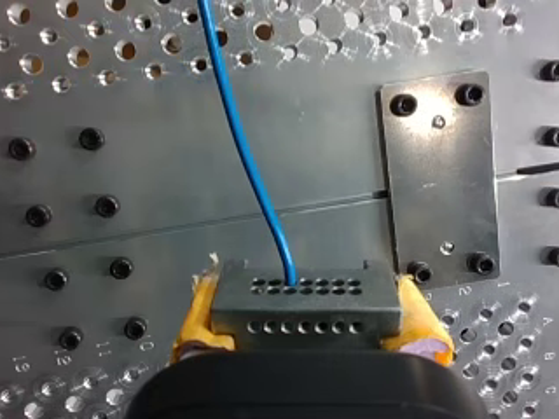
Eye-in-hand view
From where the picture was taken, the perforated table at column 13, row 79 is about 23 cm away.
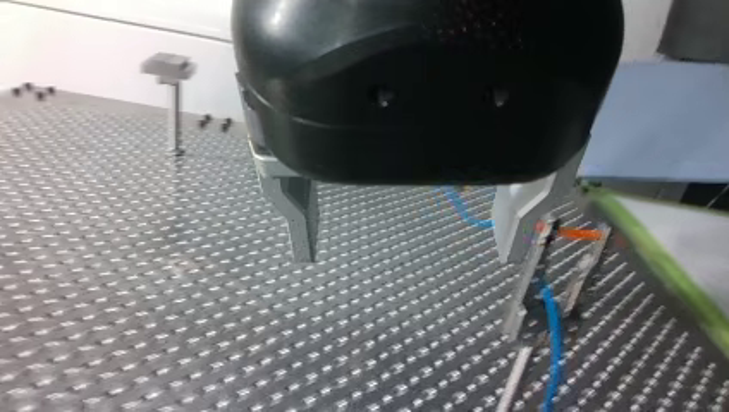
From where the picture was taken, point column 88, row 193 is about 50 cm away.
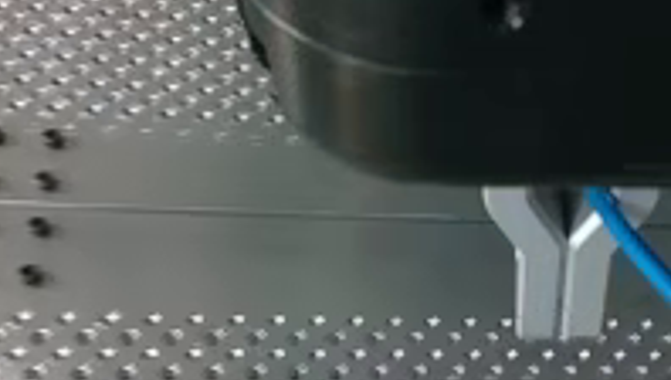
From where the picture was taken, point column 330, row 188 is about 59 cm away.
